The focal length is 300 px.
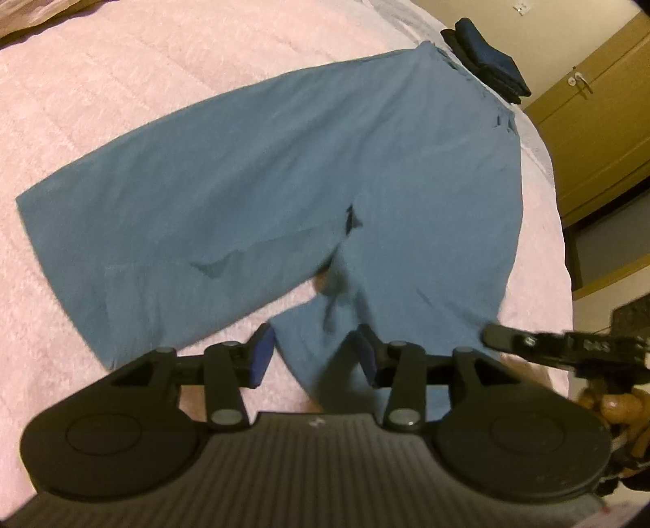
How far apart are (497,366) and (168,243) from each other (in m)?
0.165

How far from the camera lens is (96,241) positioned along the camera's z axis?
134 mm

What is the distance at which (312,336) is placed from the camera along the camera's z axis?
162 millimetres

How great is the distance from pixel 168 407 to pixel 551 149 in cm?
219.3

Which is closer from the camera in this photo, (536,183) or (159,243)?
(159,243)

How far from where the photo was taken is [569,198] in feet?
5.066

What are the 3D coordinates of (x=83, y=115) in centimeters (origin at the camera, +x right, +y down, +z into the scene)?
(-18.1, -11.1, 16.1)

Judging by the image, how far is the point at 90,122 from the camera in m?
0.162

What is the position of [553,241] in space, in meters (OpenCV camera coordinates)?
(0.463, -0.035, 0.464)

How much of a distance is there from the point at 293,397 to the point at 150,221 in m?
0.127

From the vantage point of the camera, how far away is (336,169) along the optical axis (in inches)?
9.33

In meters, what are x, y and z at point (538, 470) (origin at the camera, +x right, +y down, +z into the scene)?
(0.042, 0.040, 0.035)

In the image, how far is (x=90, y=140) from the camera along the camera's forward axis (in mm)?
157

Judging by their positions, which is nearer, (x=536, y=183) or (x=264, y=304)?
(x=264, y=304)

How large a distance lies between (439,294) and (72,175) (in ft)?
0.867

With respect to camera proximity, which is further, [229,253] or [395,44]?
[395,44]

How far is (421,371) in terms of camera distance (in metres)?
0.084

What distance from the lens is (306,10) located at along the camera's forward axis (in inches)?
15.49

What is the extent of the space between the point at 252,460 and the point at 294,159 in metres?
0.208

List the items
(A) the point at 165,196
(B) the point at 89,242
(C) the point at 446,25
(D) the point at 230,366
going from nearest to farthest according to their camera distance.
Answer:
(D) the point at 230,366
(B) the point at 89,242
(A) the point at 165,196
(C) the point at 446,25

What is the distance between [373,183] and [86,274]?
0.221 meters

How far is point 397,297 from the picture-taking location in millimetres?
193

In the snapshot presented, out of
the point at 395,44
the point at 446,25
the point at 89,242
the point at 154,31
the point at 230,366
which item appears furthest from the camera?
the point at 446,25
